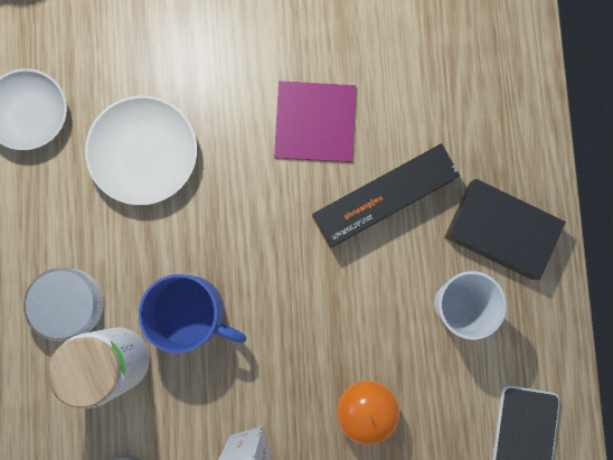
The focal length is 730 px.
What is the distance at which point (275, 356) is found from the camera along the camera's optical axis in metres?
0.881

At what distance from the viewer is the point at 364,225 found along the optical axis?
0.857 meters

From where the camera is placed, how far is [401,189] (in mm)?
861

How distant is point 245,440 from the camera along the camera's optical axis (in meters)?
0.811

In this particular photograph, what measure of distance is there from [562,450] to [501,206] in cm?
30.3

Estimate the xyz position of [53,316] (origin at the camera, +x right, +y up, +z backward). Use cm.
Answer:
(-29.2, -9.9, -84.8)

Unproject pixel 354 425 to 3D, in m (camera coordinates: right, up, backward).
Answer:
(0.053, -0.218, -0.815)

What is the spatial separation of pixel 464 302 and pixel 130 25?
1.772 feet

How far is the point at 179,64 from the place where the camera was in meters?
0.910

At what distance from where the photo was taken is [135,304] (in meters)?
0.885

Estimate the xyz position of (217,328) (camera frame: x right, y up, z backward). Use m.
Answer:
(-0.099, -0.109, -0.815)

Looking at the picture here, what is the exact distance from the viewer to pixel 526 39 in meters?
0.917

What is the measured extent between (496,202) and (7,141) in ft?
1.936

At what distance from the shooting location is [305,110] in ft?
2.956

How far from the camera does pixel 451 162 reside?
2.835ft
